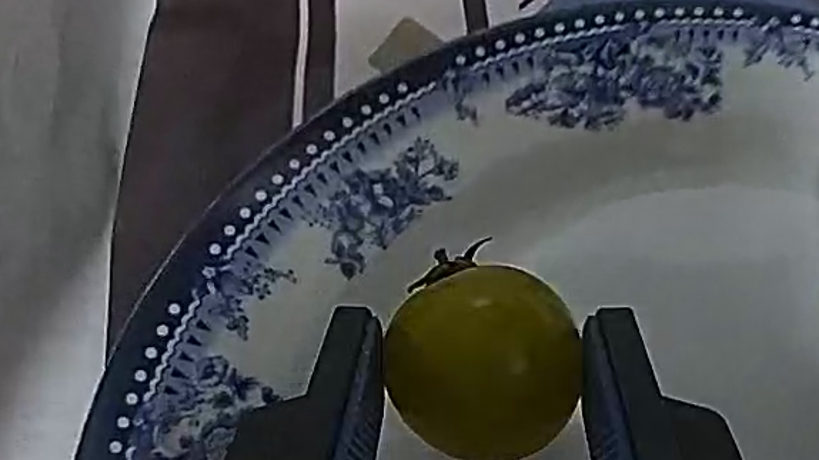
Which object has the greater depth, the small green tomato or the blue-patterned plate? the blue-patterned plate
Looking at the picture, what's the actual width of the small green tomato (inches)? 1.1 in
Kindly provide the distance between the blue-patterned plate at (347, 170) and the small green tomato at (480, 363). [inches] 2.3 in
